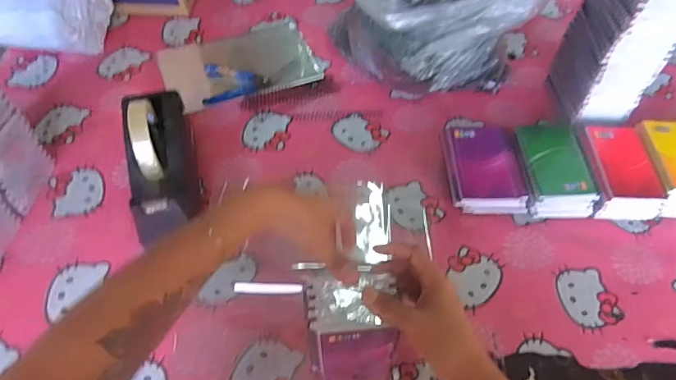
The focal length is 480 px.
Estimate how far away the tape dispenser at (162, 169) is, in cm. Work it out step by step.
Edge pixels: (125, 97), (148, 246)
Physical size ≈ 19.9 cm
Size in pixels = sqrt((148 - 125)^2 + (246 - 97)^2) = 151 px
Depth = focal length * physical size / size in pixels = 480 * 19.9 / 151 = 63.3 cm
